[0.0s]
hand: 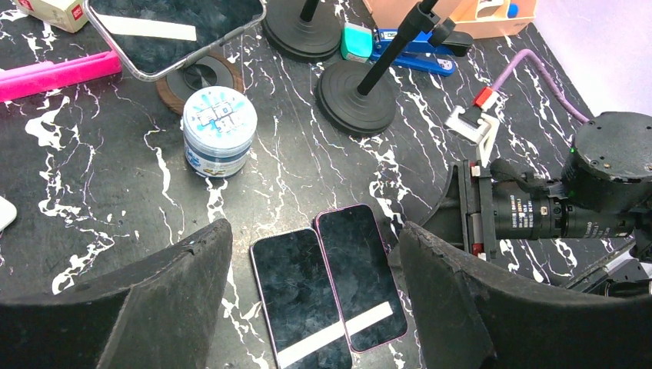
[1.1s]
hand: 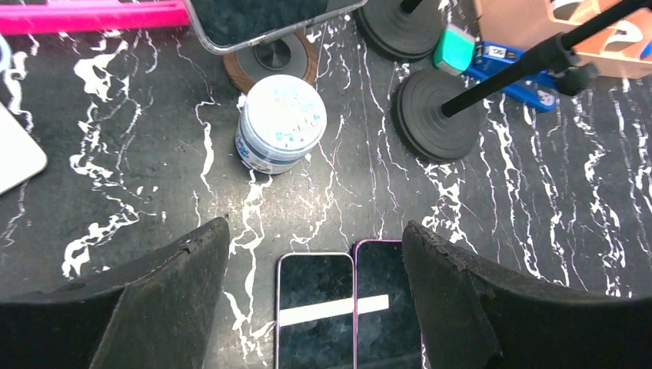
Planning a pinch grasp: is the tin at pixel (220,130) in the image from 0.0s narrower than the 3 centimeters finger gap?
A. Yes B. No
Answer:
B
